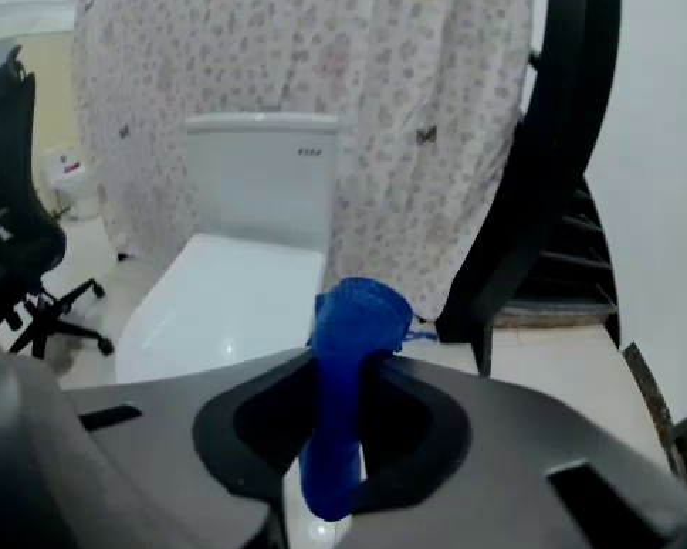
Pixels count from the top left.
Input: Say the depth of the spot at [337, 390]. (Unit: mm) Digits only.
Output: 97
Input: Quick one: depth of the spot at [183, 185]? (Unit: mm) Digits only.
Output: 674
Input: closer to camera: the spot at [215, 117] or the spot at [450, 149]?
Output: spot at [215, 117]
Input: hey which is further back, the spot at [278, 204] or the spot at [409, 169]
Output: spot at [409, 169]
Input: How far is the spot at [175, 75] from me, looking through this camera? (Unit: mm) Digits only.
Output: 402
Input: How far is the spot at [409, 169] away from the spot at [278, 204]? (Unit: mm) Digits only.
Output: 403
